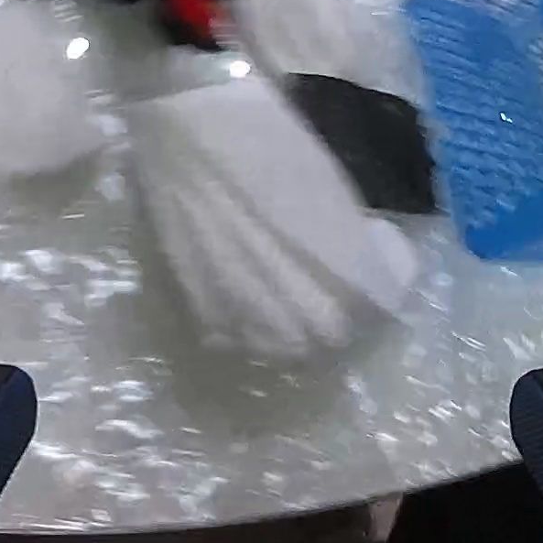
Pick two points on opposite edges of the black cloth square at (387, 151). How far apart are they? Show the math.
Physical size ≈ 10.4 cm
Opposite edges: (334, 77), (433, 215)
Size in the image = √((433 - 334)² + (215 - 77)²) = 170 px
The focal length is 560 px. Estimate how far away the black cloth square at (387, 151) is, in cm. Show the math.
Depth = focal length · physical size / size in the image = 560 · 10.4 / 170 = 34.3 cm
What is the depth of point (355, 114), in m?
0.327
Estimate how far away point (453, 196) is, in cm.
34.6
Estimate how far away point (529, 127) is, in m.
0.279
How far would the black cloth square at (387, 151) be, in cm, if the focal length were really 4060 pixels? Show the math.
Depth = focal length · physical size / size in the image = 4060 · 10.4 / 170 = 248.4 cm
